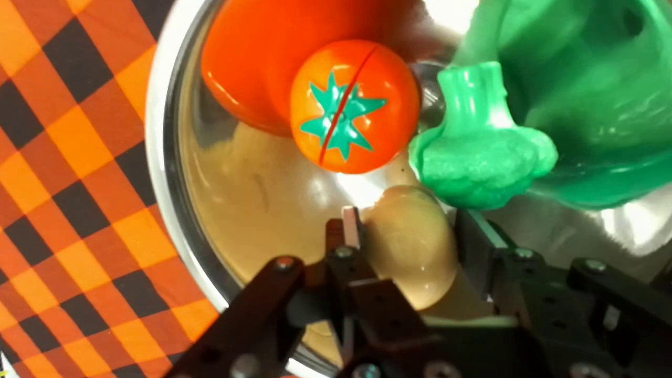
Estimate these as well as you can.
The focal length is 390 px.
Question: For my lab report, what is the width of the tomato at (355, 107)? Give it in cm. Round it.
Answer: It measures about 6 cm.

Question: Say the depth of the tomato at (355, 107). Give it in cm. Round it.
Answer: It's roughly 16 cm from the lens.

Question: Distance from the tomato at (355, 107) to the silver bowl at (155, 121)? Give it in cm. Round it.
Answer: Roughly 8 cm in a straight line.

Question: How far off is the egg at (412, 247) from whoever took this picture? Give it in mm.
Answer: The camera is 144 mm from the egg at (412, 247).

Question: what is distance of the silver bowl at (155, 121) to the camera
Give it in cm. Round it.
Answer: 15 cm or so.

